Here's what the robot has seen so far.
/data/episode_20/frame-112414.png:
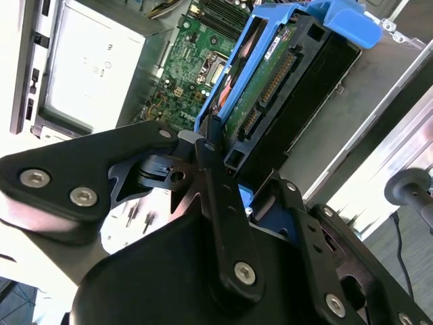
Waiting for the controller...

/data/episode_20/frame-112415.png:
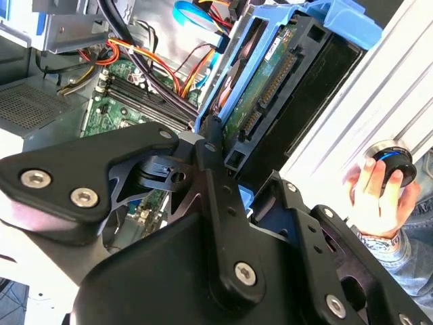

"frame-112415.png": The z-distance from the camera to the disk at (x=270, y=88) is 12 centimetres.
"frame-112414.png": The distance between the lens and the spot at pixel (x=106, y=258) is 6 centimetres.
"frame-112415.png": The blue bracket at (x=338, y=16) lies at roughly 10 centimetres from the camera.
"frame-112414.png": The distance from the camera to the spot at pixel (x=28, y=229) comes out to 6 centimetres.
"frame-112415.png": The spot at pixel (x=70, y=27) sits 27 centimetres from the camera.
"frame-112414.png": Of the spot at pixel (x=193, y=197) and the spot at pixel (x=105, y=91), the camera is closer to the spot at pixel (x=193, y=197).
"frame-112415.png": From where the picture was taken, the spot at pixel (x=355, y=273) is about 10 centimetres away.
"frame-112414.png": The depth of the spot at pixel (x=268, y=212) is 12 centimetres.
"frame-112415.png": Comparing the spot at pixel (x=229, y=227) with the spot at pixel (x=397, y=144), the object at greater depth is the spot at pixel (x=397, y=144).
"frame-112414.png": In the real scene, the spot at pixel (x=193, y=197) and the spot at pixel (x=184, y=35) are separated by 34 centimetres, point to point.
